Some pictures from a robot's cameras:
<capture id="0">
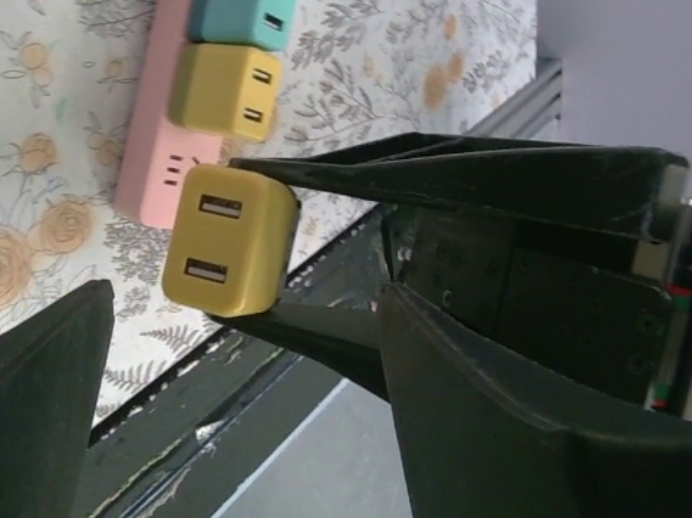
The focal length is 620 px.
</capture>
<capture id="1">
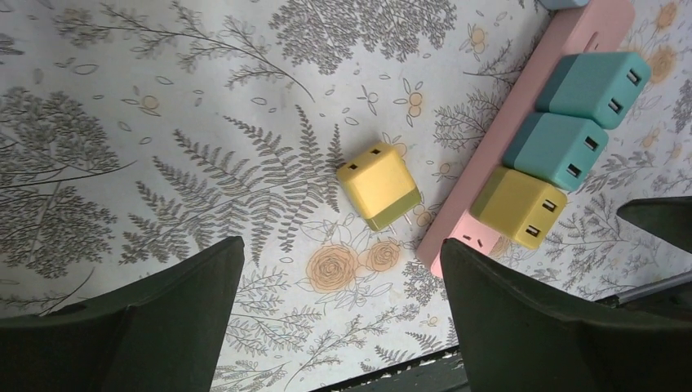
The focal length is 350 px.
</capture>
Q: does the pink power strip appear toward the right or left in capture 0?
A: left
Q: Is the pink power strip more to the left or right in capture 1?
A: right
